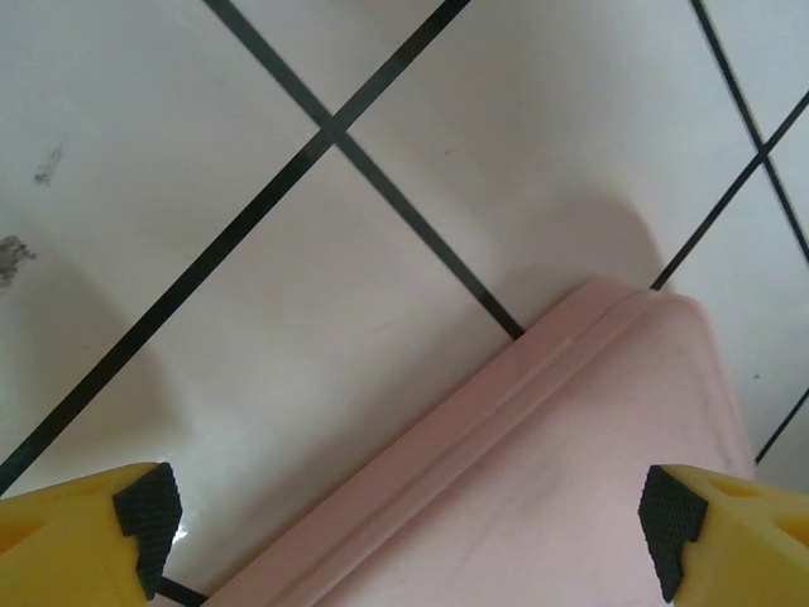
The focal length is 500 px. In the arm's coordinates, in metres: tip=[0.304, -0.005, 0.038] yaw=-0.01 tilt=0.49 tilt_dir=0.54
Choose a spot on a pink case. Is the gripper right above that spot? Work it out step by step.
Pink case: pixel (542, 482)
Where the gripper would land: (354, 421)
Error right in the image: about 0.032 m
Error up in the image: about -0.008 m
Image right, in the arm's axes = (cos(yaw), sin(yaw)) = (cos(-0.01), sin(-0.01)) = (1.000, -0.010)
Image up, in the arm's axes = (-sin(yaw), cos(yaw)) = (0.010, 1.000)
Move = error right * image right + error up * image up = 0.032 * (1.000, -0.010) + (-0.008) * (0.010, 1.000) = (0.032, -0.008) m
Target = tip + move = (0.304, -0.005) + (0.032, -0.008) = (0.336, -0.013) m
Distance to move = sqrt(0.032^2 + (-0.008)^2) = 0.033 m
Lined up (within 0.02 m)? 0.033 >= 0.02, so no
